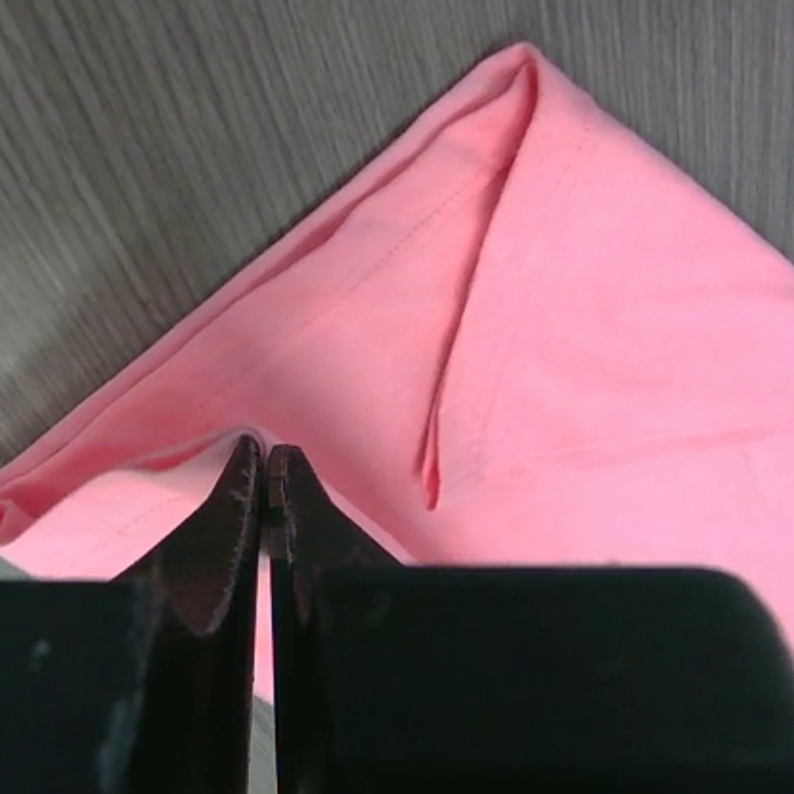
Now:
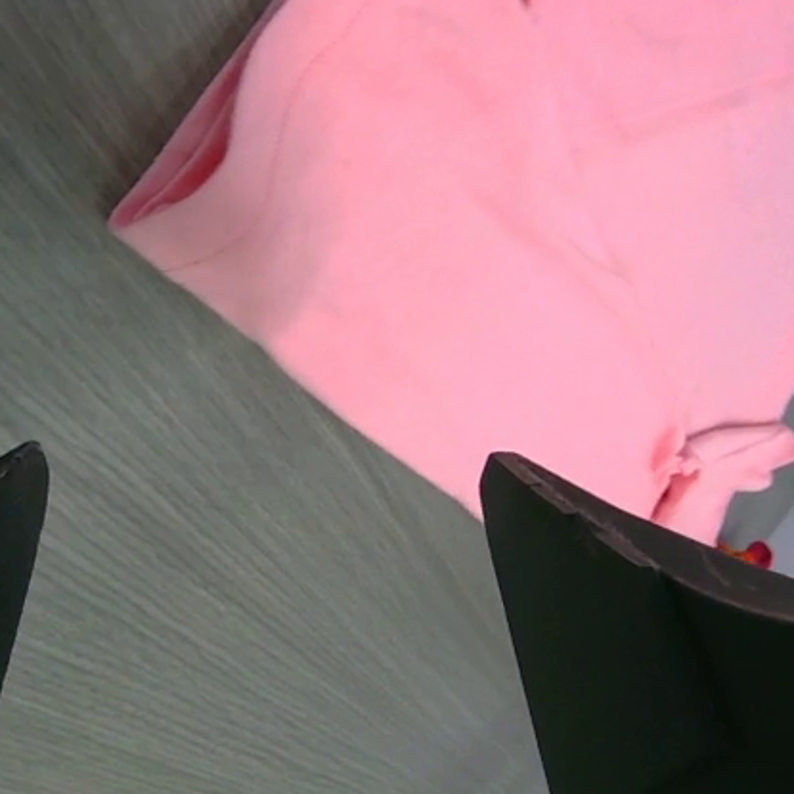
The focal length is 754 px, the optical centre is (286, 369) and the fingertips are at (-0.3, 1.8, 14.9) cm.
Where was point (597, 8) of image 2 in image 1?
[551, 355]
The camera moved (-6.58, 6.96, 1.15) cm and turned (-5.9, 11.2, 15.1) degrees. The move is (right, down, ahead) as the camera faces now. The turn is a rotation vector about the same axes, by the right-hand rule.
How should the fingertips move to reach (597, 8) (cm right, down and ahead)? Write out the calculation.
Match in image 1: (551, 355)
Lens distortion: small
Corrected for the turn = (551, 355) rotated by (5.9, -11.2, -15.1) degrees = (376, 232)
Disparity in y = 232 - 8 = 224 px
Pixels from centre = 232 - 369 = -137 px
Depth = (focal length * move down - pixels from centre * move ahead) / disparity = (754 * 6.96 - (-137) * 1.15) / 224 = (5247.84 - (-157.55)) / 224 = 5405.39 / 224 = 24.1 cm
Right of the camera: about 10.1 cm
Down from the camera: about -11.7 cm
Offset = (right, down, depth) - fingertips = (10.1, -11.7, 24.1) - (-0.3, 1.8, 14.9) = (10.4, -13.5, 9.2) cm
Would the fingertips close on that exact spot? no
